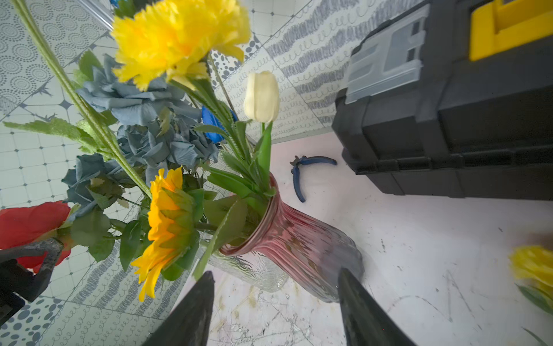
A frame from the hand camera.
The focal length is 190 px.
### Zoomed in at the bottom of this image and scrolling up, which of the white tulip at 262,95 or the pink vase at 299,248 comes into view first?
the pink vase

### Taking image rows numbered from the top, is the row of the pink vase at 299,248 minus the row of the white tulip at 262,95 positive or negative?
positive

